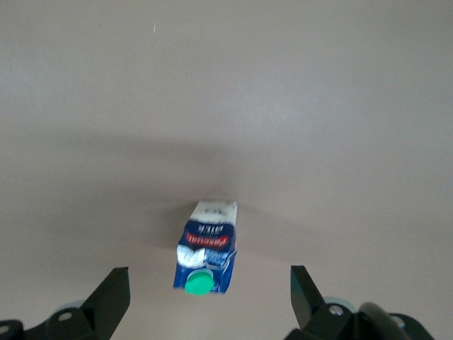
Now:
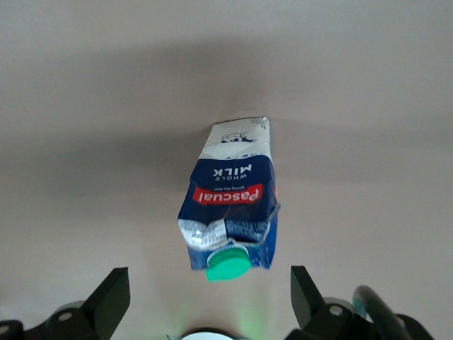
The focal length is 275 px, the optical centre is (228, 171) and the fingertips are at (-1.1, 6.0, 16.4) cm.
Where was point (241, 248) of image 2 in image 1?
[210, 273]
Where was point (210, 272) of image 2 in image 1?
[189, 284]
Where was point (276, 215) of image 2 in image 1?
[233, 257]
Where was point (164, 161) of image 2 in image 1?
[157, 221]
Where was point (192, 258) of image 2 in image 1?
[177, 276]
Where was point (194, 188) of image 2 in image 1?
[186, 232]
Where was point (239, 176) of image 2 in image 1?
[215, 231]
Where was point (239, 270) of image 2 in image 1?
[206, 288]
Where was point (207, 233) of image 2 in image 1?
[192, 256]
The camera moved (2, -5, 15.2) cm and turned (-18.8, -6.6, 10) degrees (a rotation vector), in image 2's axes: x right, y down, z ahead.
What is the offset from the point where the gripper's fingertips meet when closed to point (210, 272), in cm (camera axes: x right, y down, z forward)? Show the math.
Same point in image 1: (189, 284)
Lens distortion: small
With the camera's turn undone = (189, 284) rotated by (18.8, 6.6, -10) degrees = (234, 190)
Disparity in y = 190 - 272 = -82 px
Pixels from centre = 190 - 171 = 19 px
Depth = (focal length * move down - pixels from centre * move ahead) / disparity = (275 * (-5) - 19 * 15.2) / (-82) = (-1375 - 288.8) / (-82) = -1663.8 / (-82) = 20.3 cm
Right of the camera = (x - centre x) * depth / focal length = (210 - 228) * 20.3 / 275 = -1.3 cm
Down from the camera = (y - centre y) * depth / focal length = (272 - 171) * 20.3 / 275 = 7.5 cm
Offset = (right, down, depth) - fingertips = (-1.3, 7.5, 20.3) - (-1.1, 6.0, 16.4) = (-0.2, 1.5, 3.9) cm
Would the fingertips close on that exact spot? no
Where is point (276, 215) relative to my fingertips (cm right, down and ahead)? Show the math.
Same point in image 1: (233, 257)
Lens distortion: small
With the camera's turn undone = (233, 257) rotated by (18.8, 6.6, -10) degrees = (271, 160)
Disparity in y = 160 - 215 = -55 px
Pixels from centre = 160 - 171 = -11 px
Depth = (focal length * move down - pixels from centre * move ahead) / disparity = (275 * (-5) - (-11) * 15.2) / (-55) = (-1375 - (-167.2)) / (-55) = -1207.8 / (-55) = 22.0 cm
Right of the camera = (x - centre x) * depth / focal length = (276 - 228) * 22.0 / 275 = 3.8 cm
Down from the camera = (y - centre y) * depth / focal length = (215 - 171) * 22.0 / 275 = 3.5 cm
Offset = (right, down, depth) - fingertips = (3.8, 3.5, 22.0) - (-1.1, 6.0, 16.4) = (4.9, -2.5, 5.6) cm
Would the fingertips close on that exact spot? no
